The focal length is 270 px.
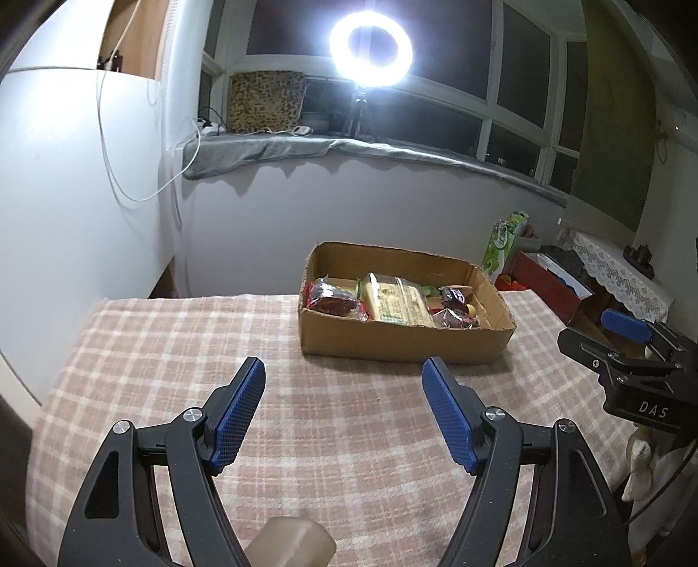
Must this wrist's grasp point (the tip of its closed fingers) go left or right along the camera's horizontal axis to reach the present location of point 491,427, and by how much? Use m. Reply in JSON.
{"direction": "right", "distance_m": 0.047}

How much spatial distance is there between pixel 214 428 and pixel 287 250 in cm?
74.4

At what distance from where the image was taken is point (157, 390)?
0.221 m

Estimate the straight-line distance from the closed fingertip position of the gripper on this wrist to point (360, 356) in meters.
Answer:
0.169

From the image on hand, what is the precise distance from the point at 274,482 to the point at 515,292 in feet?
1.702

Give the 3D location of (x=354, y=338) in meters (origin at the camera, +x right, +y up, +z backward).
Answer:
(0.012, -0.049, -0.274)

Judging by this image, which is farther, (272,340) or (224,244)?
(224,244)

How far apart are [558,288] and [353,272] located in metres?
0.741

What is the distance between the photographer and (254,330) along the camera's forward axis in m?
0.318

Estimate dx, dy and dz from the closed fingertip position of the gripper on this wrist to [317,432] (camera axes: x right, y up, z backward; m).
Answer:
(-0.023, -0.094, -0.090)

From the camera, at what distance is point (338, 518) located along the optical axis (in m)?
0.152

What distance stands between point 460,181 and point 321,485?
2.874 ft

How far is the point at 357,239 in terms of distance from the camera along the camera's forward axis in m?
0.810

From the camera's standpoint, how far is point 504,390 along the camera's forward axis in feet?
0.885

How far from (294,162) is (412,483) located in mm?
712

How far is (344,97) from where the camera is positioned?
1129 mm

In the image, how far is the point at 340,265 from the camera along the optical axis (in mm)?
414

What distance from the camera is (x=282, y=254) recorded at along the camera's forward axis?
785 millimetres

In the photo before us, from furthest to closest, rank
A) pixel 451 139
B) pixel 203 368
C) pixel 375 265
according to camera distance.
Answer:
pixel 451 139 > pixel 375 265 > pixel 203 368

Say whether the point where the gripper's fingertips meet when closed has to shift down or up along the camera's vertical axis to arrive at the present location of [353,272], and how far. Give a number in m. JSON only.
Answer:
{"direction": "up", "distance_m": 0.063}

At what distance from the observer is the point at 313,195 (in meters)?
0.708

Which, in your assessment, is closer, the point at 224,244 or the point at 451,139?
the point at 224,244

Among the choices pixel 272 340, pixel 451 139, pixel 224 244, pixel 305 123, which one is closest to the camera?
pixel 272 340

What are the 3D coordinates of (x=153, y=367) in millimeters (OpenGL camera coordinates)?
(-217, -88, -242)

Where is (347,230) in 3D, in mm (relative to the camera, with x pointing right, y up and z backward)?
(12, 178, -787)

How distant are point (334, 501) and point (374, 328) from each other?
16.7 centimetres

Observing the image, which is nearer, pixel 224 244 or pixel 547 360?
pixel 547 360
